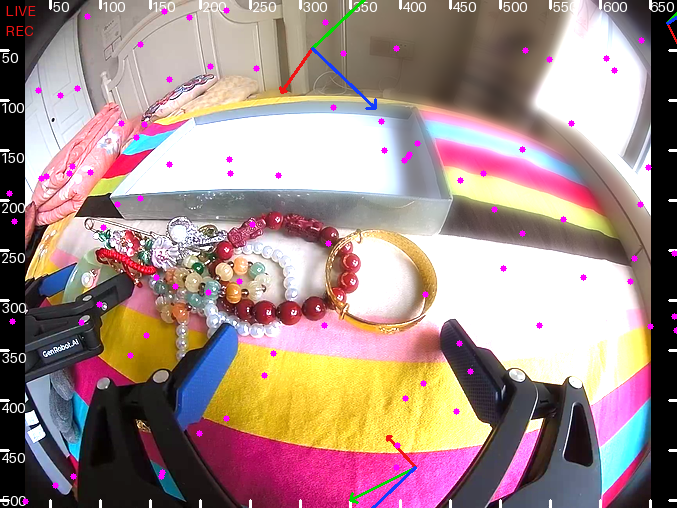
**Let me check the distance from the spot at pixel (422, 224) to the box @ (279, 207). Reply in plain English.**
The actual distance between the spot at pixel (422, 224) and the box @ (279, 207) is close to 3.5in.

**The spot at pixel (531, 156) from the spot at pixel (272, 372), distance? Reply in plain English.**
A string stretched from the spot at pixel (531, 156) to the spot at pixel (272, 372) would measure 15.4in.

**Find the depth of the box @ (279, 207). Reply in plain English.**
From the lens, the box @ (279, 207) is about 5.6in away.

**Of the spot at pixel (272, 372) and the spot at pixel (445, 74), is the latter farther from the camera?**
yes

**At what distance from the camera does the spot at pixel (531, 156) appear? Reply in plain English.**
The z-distance from the camera to the spot at pixel (531, 156) is 9.5in.

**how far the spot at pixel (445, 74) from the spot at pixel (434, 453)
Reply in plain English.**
The 3D distance between the spot at pixel (445, 74) and the spot at pixel (434, 453) comes to 44.0in.

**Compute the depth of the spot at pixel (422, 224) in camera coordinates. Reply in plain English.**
The scene depth at the spot at pixel (422, 224) is 5.6in.

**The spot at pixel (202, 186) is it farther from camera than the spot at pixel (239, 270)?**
yes

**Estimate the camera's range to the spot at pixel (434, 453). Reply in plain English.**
The z-distance from the camera to the spot at pixel (434, 453) is 3.0in.

